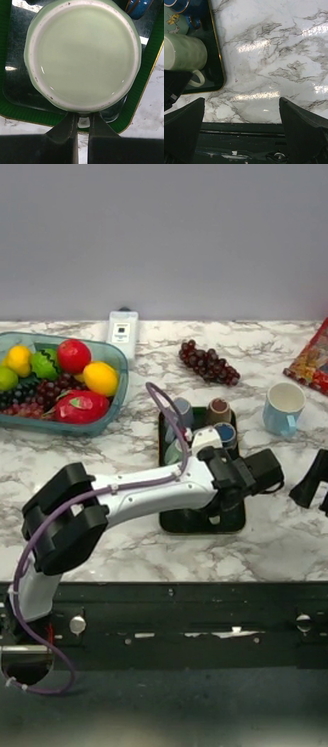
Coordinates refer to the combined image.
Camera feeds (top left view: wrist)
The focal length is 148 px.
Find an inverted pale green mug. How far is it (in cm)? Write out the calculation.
Position in the image: (84, 51)
Endpoints: (23, 55), (141, 55)
Apparent size = 141 - 23 = 118 px
Actual size ~ 7.8 cm
Depth = focal length * actual size / apparent size = 148 * 7.8 / 118 = 9.8 cm
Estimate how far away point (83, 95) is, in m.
0.104
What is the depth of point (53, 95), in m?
0.100
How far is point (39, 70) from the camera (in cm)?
9.6
